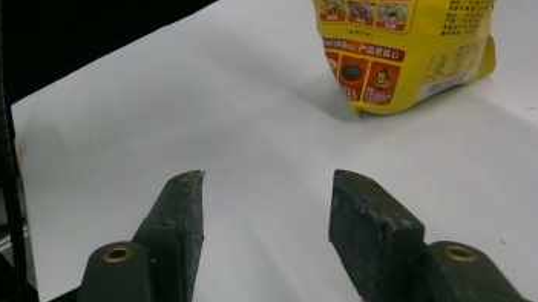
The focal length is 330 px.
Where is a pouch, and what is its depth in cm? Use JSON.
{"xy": [410, 49], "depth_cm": 17.5}
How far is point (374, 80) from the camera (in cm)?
19.5
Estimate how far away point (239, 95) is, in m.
0.266
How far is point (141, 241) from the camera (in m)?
0.073
